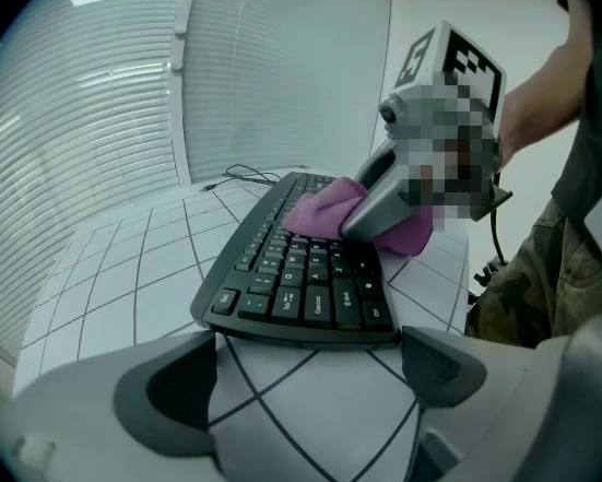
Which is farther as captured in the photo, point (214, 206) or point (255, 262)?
point (214, 206)

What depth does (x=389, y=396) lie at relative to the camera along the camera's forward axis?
62 millimetres

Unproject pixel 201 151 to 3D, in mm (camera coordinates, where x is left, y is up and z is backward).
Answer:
(307, 276, -441)

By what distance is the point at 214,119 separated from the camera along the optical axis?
417 mm

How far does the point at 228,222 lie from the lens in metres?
0.235

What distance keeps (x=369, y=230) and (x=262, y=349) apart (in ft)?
0.398

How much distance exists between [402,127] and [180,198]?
42.3cm

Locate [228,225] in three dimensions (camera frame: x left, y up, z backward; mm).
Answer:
(102, 22, -227)

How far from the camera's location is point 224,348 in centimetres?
8.9

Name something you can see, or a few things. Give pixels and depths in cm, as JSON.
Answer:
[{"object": "cloth", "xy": [342, 208], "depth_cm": 14.2}, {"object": "keyboard", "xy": [298, 278], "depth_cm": 11.4}]

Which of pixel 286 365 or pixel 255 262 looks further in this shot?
pixel 255 262

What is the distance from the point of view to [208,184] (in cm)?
43.1

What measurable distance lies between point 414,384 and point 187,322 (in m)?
0.141

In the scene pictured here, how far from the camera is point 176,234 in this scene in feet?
0.675

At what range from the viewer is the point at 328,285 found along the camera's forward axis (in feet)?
0.366

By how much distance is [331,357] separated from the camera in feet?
0.279

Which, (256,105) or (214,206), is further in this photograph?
(256,105)

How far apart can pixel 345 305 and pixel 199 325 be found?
0.301 ft
